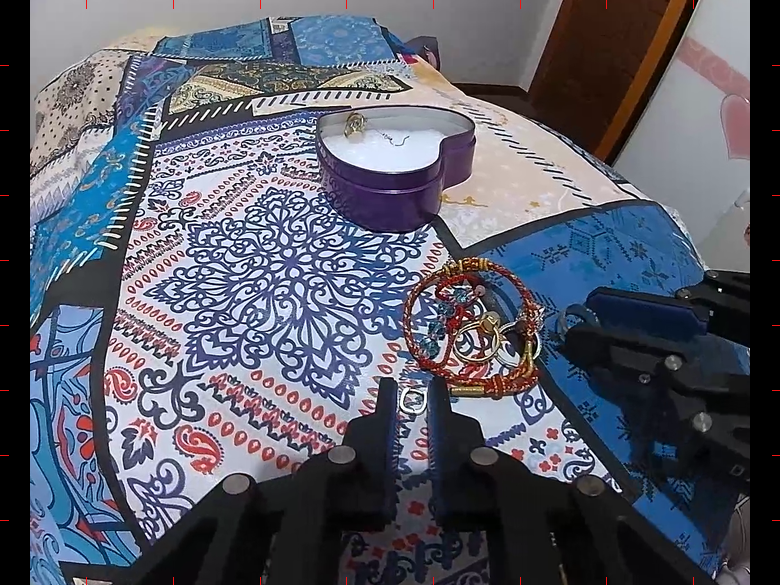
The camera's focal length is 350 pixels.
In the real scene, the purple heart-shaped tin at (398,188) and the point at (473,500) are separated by five inches, point to point.
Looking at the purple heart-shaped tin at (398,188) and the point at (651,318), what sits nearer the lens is the point at (651,318).
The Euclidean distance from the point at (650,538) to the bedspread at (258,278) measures seven inches.
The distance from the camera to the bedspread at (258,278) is six inches.
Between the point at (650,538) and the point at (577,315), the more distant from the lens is the point at (577,315).
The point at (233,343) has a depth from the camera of five inches.
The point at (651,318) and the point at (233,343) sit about seven inches from each other.
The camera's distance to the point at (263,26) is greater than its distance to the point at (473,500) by twenty inches.
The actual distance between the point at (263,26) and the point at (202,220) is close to twenty-eight inches.
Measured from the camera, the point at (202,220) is seven inches away.
